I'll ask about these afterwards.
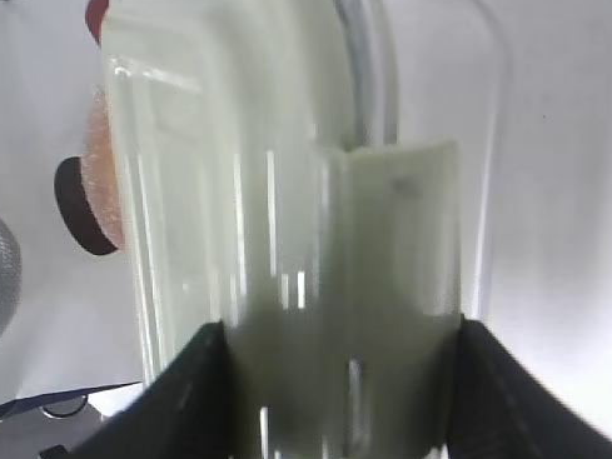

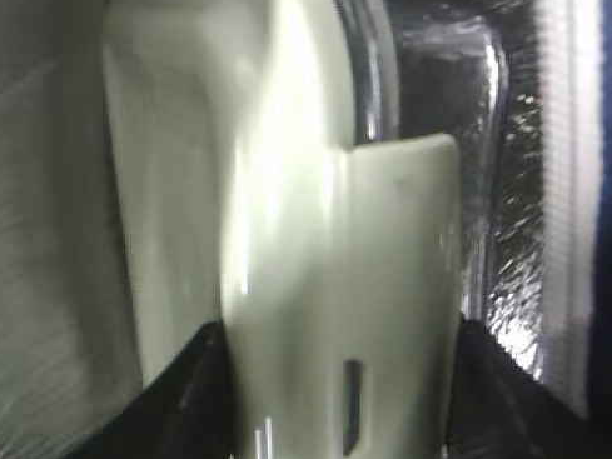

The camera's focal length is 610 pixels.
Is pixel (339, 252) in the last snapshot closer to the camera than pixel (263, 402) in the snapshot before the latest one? Yes
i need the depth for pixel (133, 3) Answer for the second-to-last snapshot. 12.1cm
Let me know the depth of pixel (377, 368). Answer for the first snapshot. 9.0cm
